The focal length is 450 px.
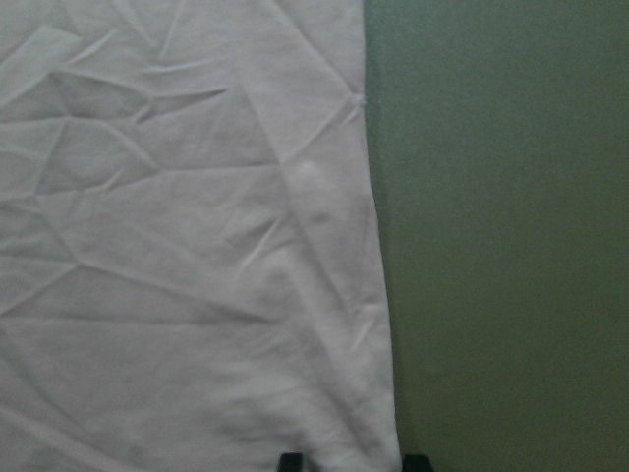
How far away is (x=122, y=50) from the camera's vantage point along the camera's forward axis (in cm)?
15.9

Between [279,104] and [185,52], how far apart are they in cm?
3.8

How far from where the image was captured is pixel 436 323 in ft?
0.503

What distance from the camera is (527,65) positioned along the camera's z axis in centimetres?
16.0

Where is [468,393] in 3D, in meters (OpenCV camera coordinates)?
(0.051, 0.053, 0.152)

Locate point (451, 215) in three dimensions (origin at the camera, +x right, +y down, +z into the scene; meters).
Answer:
(0.047, -0.006, 0.156)

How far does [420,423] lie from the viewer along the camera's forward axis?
15.1 centimetres

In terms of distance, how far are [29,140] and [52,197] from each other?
2.2 centimetres

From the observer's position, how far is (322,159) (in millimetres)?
157

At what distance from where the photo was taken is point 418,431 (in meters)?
0.151

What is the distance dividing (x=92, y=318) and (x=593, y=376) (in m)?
0.169

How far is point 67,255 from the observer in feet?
0.506

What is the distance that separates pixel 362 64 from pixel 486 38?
0.045 m

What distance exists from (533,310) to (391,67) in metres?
0.097

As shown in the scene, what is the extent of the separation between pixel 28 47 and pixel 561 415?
0.730ft

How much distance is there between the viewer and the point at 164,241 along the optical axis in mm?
155

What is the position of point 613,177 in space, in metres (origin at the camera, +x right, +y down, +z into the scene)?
(0.103, -0.020, 0.157)

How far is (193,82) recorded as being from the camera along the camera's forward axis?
6.24 inches
